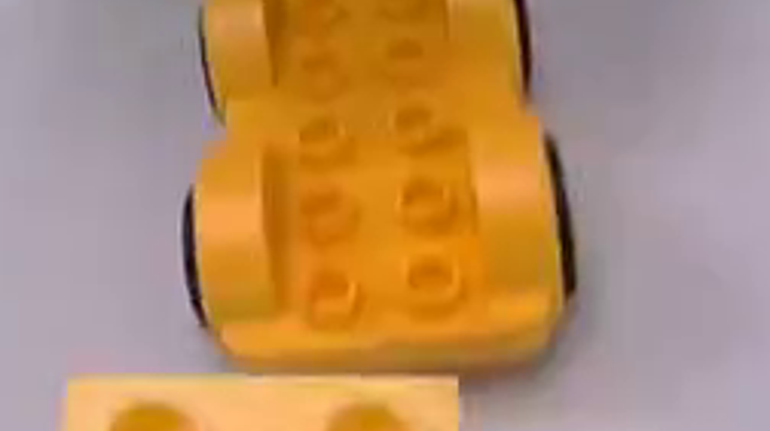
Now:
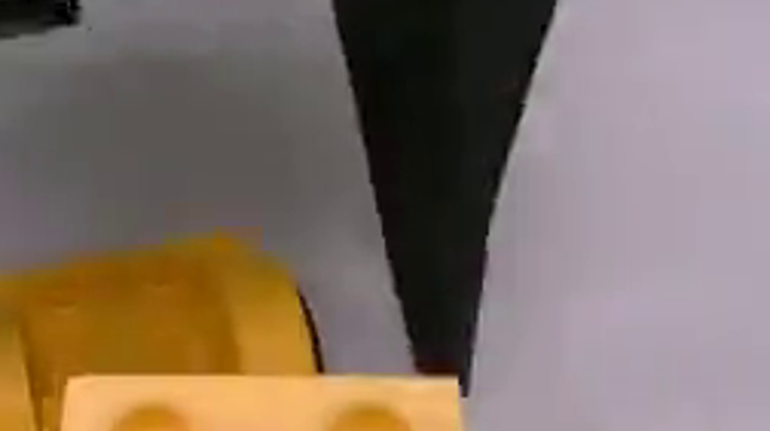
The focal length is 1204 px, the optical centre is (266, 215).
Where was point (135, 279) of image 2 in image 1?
out of view
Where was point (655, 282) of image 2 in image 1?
out of view
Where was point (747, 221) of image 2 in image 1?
out of view
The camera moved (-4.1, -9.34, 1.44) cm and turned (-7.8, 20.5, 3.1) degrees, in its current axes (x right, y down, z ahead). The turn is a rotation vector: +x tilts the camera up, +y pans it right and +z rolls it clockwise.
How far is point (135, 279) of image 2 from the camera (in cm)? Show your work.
Same point in image 1: out of view, so can't triangulate
Depth by eye ≈ 20.1 cm
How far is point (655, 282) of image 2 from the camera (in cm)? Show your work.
Same point in image 1: out of view, so can't triangulate
Depth by eye ≈ 23.3 cm
